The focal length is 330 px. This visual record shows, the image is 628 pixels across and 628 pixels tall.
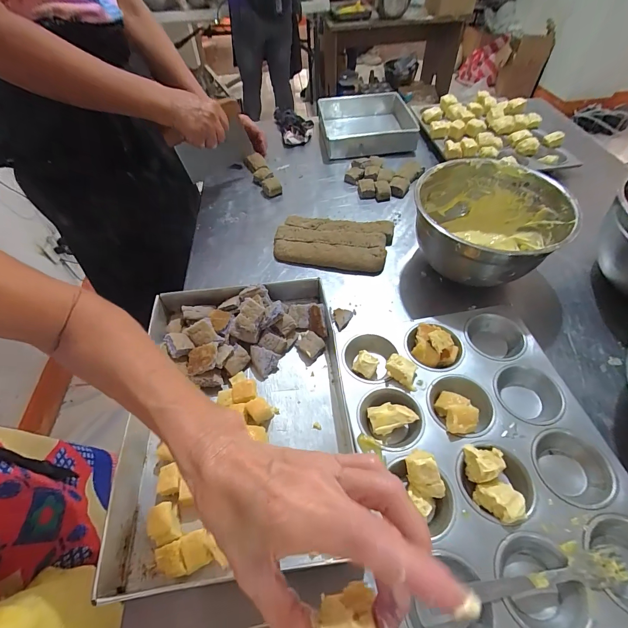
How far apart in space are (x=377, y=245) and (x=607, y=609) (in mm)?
471

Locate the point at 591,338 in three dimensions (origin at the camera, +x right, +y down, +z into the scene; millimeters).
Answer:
(384, 33, 457)

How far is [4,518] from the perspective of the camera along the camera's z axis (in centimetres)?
34.2

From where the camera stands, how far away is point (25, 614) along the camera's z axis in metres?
0.296

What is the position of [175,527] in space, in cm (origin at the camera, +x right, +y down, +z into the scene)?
(-13.4, 20.7, 32.0)

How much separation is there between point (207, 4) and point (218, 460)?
97.81 inches

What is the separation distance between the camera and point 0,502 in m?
0.338

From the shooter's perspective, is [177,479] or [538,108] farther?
[538,108]

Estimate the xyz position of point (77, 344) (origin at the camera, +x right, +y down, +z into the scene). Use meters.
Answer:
(-0.182, 0.024, 0.255)

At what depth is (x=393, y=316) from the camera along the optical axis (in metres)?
0.490

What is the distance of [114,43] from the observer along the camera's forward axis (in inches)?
20.74

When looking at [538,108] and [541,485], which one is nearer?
[541,485]

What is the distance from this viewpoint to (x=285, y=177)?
0.728 m

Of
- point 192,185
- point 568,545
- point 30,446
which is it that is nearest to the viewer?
point 568,545

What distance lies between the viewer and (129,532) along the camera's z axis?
0.328 m

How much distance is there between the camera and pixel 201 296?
485 millimetres

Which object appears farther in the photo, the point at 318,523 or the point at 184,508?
the point at 184,508

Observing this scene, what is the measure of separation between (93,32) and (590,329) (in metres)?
0.852

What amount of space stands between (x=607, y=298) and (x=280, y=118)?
817 mm

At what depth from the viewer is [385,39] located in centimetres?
227.2

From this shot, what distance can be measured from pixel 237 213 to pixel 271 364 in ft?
1.156

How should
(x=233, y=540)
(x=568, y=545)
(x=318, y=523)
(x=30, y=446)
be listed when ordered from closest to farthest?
(x=318, y=523) < (x=233, y=540) < (x=568, y=545) < (x=30, y=446)

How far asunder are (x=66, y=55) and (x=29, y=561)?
0.640 meters
